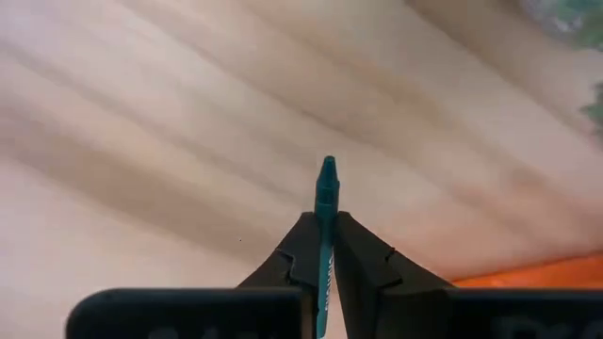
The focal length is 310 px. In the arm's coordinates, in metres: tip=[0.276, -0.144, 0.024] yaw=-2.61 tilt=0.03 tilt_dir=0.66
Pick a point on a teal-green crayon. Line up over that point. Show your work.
Teal-green crayon: at (326, 192)
Where the gripper would land: (325, 187)
Error right in the image ~ -0.002 m
Error up in the image ~ 0.014 m
Image right, in the arm's axes = (cos(yaw), sin(yaw)) = (cos(-2.61), sin(-2.61)) = (-0.862, -0.507)
Image up, in the arm's axes = (-sin(yaw), cos(yaw)) = (0.507, -0.862)
Move = error right * image right + error up * image up = -0.002 * (-0.862, -0.507) + 0.014 * (0.507, -0.862) = (0.009, -0.011) m
New position = tip + move = (0.276, -0.144) + (0.009, -0.011) = (0.285, -0.155) m
Length of the move = sqrt(0.009**2 + (-0.011)**2) = 0.014 m
Lined up before the move (within 0.02 m)? 0.014 < 0.02, so yes
